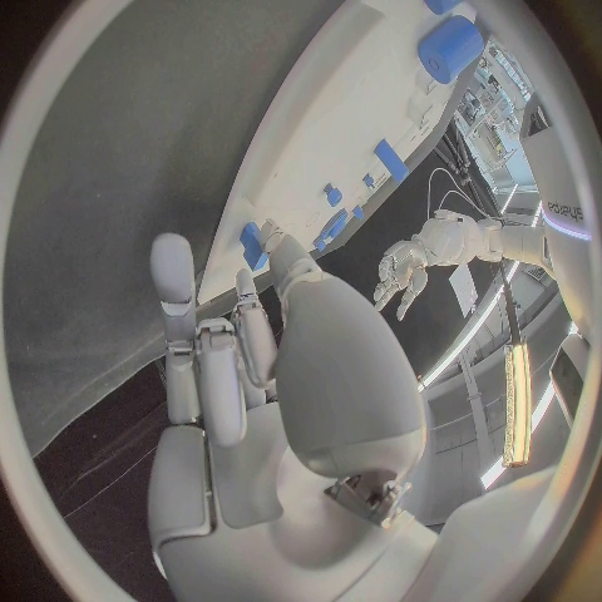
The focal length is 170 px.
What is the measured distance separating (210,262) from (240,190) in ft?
0.186

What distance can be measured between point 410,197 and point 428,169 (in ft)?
0.475

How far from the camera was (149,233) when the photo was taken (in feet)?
0.206

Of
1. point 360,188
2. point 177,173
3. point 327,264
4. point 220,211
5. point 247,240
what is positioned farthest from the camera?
point 327,264

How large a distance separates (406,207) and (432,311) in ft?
2.320

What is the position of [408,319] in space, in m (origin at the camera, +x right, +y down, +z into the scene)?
(0.808, 0.109, 1.051)

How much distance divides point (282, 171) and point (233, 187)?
29 millimetres

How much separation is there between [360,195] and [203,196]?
1.002ft

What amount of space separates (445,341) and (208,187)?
158.9 cm

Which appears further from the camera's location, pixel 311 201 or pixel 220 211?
pixel 311 201

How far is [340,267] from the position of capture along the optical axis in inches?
42.88

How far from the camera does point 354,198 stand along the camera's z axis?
287mm

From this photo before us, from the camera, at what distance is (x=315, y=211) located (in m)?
0.179

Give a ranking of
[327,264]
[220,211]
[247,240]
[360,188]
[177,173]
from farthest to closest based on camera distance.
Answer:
[327,264]
[360,188]
[247,240]
[220,211]
[177,173]

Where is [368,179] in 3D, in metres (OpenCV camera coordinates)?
(0.107, -0.141, 0.211)

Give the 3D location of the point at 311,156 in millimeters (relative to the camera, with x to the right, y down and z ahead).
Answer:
(9, -66, 84)

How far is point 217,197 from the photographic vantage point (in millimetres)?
83

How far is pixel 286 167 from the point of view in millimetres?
79

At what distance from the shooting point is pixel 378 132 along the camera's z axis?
0.339 ft

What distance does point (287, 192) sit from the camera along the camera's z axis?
0.331 feet

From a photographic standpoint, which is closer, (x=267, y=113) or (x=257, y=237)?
(x=267, y=113)

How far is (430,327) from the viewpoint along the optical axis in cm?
103.3
